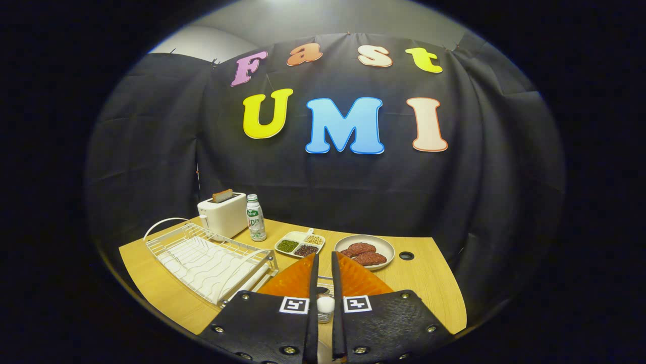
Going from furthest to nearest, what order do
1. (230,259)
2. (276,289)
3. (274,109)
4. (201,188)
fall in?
(201,188) → (274,109) → (230,259) → (276,289)

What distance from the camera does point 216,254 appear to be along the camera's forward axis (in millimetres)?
400

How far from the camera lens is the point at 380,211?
0.673 metres

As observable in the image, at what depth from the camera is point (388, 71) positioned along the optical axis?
522 mm

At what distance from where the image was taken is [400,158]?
0.609 meters

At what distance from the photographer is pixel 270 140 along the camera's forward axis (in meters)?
0.701

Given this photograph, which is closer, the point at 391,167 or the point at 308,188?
the point at 391,167

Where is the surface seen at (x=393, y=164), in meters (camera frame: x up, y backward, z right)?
(0.113, -0.621, 0.263)

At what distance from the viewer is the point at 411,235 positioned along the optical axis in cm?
66.3

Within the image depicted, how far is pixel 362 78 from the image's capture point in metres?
0.555

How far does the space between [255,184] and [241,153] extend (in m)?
0.199

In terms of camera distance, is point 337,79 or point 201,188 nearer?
point 337,79

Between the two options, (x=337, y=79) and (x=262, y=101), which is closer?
(x=337, y=79)

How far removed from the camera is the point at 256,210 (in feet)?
1.717

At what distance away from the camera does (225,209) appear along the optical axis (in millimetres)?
502

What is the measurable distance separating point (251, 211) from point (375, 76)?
0.806 meters

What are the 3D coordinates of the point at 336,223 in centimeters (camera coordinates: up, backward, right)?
(-17.7, -72.5, 4.1)

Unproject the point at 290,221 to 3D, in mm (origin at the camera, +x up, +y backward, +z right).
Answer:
(-184, -775, -178)

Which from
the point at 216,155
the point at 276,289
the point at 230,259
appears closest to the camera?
the point at 276,289

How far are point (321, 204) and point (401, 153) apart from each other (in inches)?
16.51

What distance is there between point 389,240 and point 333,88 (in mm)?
750

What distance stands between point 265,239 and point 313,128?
545 millimetres

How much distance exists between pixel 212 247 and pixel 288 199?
422 millimetres
